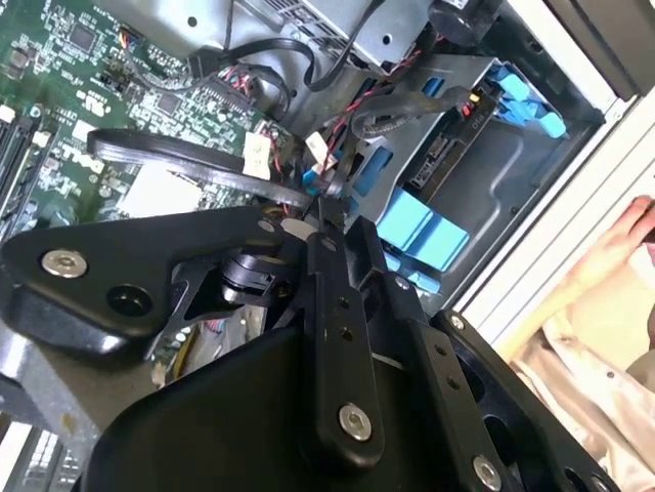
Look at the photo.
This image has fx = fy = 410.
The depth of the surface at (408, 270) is 22.5 cm.
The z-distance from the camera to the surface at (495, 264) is 22.1 cm.
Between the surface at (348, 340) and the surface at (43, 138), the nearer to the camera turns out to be the surface at (348, 340).
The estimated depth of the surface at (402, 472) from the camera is 6.6 cm.
